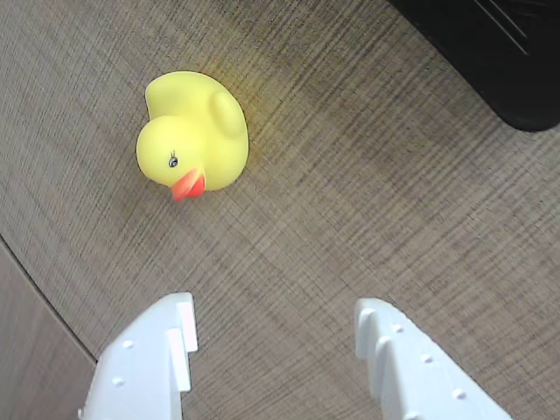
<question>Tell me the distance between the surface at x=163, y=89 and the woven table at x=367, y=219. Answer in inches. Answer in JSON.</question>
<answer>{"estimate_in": 2.7}</answer>
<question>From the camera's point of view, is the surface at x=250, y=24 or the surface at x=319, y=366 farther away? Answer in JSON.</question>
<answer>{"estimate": "surface at x=319, y=366"}</answer>
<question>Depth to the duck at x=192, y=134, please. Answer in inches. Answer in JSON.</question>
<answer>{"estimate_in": 4.9}</answer>
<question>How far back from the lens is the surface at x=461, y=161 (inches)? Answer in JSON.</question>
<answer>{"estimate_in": 4.4}</answer>
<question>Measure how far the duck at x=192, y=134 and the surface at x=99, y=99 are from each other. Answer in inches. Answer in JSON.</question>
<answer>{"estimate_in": 2.3}</answer>
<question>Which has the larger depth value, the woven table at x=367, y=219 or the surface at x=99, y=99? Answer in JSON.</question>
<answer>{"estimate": "surface at x=99, y=99"}</answer>
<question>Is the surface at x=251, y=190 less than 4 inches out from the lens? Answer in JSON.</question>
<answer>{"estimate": false}</answer>
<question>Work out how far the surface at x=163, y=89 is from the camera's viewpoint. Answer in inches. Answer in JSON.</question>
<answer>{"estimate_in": 5.0}</answer>
